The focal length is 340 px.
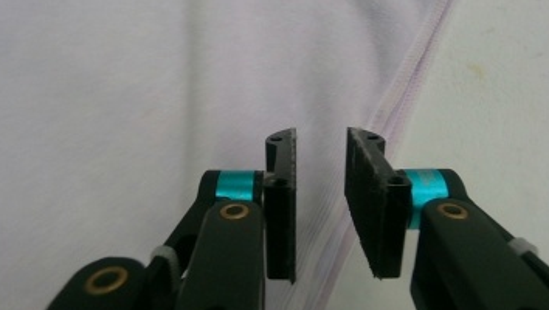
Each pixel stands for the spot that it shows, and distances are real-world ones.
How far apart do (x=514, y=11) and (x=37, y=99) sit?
258 millimetres

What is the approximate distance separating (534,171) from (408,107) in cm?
5.7

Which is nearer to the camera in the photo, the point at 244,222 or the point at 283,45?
the point at 244,222

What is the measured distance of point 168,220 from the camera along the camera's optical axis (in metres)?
0.14

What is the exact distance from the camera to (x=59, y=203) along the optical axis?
0.14 metres

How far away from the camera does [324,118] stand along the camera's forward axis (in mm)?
154

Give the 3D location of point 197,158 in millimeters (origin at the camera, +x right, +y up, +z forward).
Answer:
(-33, -2, 148)

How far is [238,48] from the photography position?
7.00 inches

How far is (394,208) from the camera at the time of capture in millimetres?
74

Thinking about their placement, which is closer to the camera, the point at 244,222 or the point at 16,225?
the point at 244,222

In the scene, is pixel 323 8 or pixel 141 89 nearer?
pixel 141 89

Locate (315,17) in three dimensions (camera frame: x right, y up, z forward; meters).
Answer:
(0.023, 0.077, 0.186)

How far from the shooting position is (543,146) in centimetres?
14.1

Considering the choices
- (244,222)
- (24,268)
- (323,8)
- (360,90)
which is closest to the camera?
(244,222)

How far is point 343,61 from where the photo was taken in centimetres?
17.0

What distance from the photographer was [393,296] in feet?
0.39

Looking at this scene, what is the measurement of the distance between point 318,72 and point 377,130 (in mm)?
43

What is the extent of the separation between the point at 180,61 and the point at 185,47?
0.40 inches

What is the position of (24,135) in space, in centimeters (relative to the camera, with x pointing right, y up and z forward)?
(-11.6, 0.9, 15.9)

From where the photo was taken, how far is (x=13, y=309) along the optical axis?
0.402ft

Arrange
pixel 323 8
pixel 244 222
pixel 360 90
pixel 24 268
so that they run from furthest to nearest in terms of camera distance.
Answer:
pixel 323 8 > pixel 360 90 > pixel 24 268 > pixel 244 222

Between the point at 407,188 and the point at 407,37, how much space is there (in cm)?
13.2
